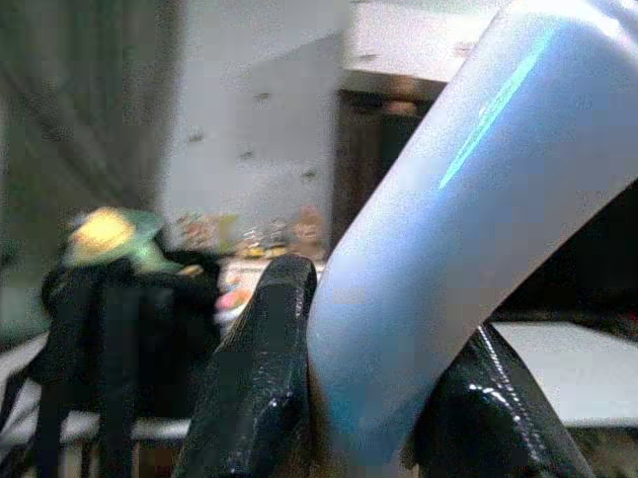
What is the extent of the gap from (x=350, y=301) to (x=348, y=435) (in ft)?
0.071

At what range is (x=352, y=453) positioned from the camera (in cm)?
6.5

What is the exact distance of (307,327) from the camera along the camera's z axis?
0.215 ft

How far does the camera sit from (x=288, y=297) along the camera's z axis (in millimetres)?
71

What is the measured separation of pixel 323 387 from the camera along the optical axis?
6.2cm

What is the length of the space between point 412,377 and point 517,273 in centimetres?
2.1

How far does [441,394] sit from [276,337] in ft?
0.084

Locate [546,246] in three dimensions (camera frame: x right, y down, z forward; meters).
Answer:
(0.033, 0.001, 0.059)

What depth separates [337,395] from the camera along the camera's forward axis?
0.202ft

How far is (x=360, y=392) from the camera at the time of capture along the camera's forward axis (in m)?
0.061

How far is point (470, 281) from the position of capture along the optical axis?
57 millimetres

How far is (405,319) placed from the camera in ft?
0.188

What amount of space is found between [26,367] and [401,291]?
755 millimetres

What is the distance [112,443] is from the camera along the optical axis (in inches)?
20.18

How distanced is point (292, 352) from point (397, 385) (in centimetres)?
1.7

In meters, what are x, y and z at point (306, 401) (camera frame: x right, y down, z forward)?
(-0.002, 0.021, 0.053)

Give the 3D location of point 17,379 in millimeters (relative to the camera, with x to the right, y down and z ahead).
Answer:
(-459, 213, 623)

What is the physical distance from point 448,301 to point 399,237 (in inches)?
0.43
